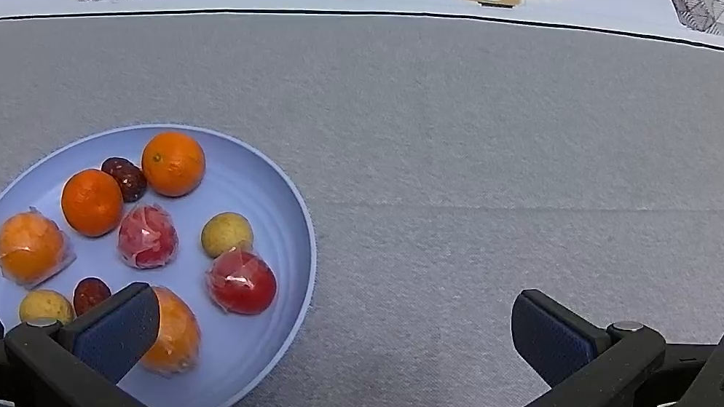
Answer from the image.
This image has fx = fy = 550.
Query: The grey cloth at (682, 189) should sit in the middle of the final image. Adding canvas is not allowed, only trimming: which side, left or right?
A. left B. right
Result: A.
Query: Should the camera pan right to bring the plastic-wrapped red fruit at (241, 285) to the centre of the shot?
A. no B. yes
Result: A.
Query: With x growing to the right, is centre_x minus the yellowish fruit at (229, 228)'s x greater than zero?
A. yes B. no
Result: A.
